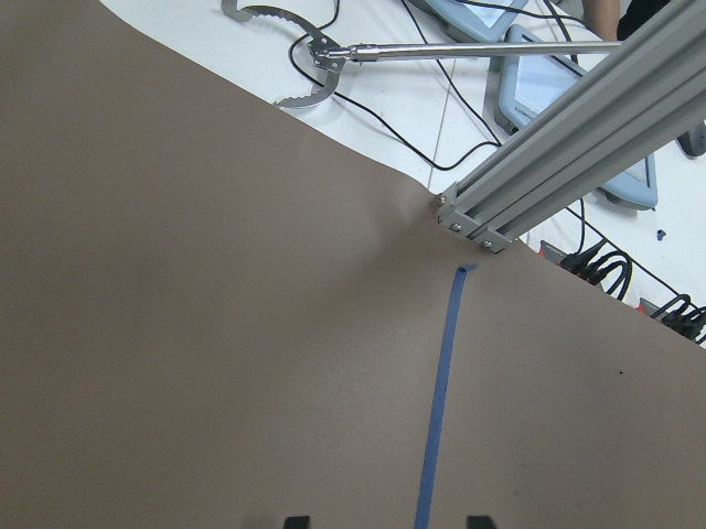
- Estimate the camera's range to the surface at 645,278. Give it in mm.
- 718mm
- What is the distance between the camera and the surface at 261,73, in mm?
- 559mm
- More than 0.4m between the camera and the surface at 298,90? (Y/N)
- Y
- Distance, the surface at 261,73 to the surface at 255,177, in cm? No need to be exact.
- 24cm
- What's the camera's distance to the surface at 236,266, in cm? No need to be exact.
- 34cm
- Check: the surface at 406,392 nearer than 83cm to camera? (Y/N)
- Y
